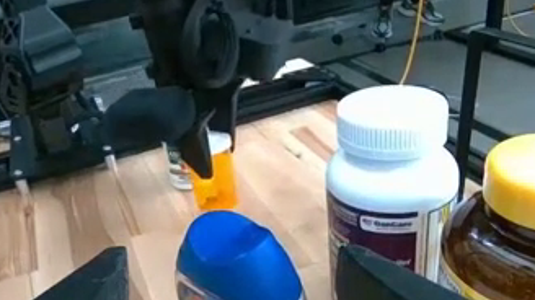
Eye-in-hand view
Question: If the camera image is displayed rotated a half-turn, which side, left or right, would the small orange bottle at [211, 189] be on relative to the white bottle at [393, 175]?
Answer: right

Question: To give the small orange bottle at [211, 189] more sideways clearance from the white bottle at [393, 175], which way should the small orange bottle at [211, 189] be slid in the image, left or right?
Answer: left

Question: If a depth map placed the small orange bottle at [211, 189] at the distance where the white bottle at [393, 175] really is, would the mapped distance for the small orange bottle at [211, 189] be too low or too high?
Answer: too low

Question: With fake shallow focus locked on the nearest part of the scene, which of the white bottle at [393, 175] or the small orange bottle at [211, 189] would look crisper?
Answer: the white bottle

